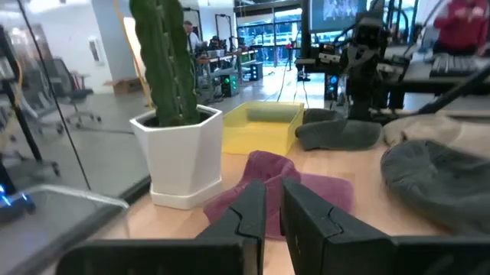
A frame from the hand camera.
from the fingertips, is the shallow yellow plastic bin located at (x=257, y=134) under 200 millimetres away
Reply YES or NO.
NO
